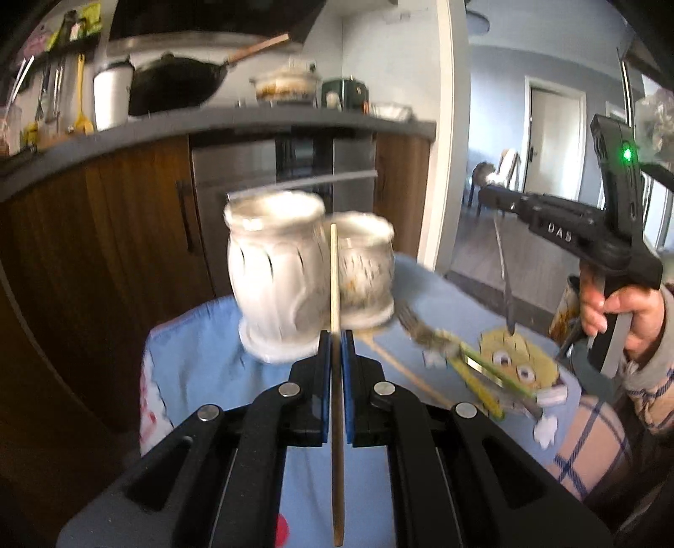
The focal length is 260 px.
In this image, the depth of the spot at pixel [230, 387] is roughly 0.218 metres.
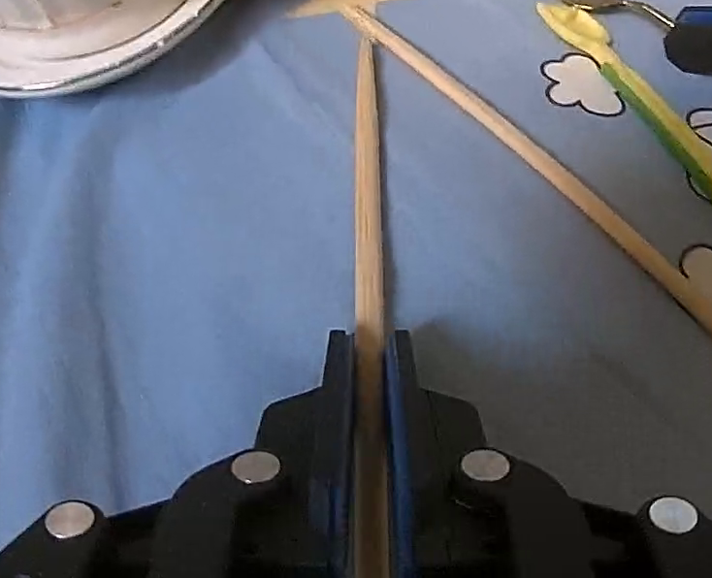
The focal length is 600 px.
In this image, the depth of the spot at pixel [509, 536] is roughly 0.067 metres.
